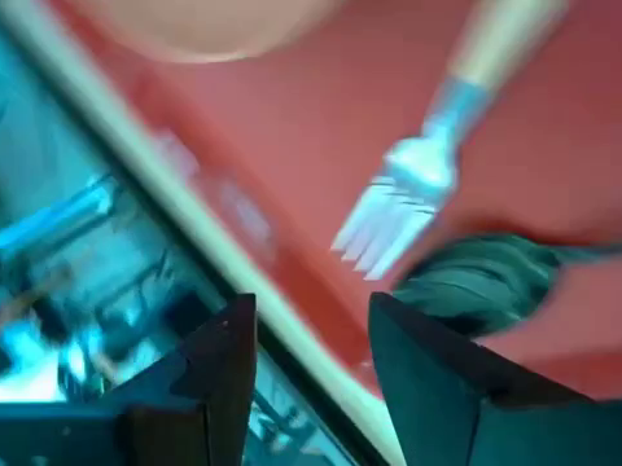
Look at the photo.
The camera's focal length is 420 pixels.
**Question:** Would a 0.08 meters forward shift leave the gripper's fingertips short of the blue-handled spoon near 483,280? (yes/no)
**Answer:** No.

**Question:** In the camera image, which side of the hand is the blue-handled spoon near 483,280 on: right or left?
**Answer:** Right.

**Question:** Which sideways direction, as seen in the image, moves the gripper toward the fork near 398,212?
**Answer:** Right.

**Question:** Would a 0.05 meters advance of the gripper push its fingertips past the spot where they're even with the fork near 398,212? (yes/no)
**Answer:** No.

